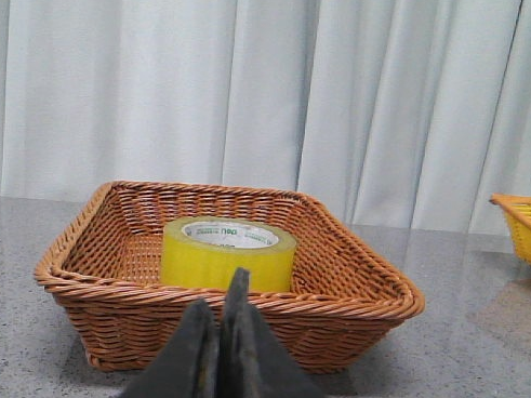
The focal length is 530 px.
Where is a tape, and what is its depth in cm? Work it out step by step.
Pixel: (228, 251)
Edge pixels: (162, 250), (294, 258)
Size in the image = √((294 - 162)² + (258 - 250)²) = 132 px
Actual size ≈ 10.5 cm
Distance = focal length × actual size / size in the image = 530 × 10.5 / 132 = 42.2 cm
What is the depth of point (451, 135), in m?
0.801
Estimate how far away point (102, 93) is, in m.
0.748
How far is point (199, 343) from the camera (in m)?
0.096
